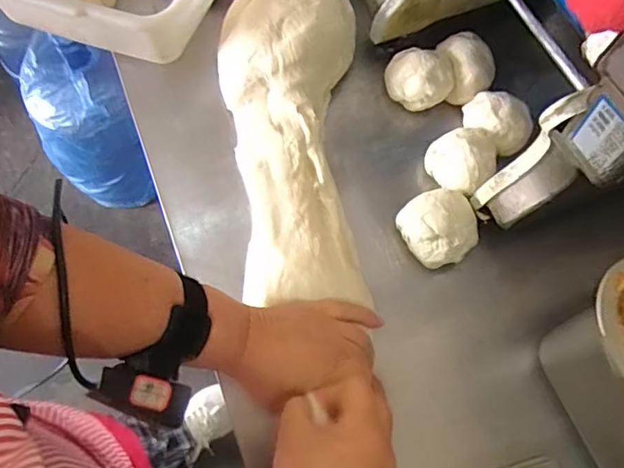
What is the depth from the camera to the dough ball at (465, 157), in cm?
53.6
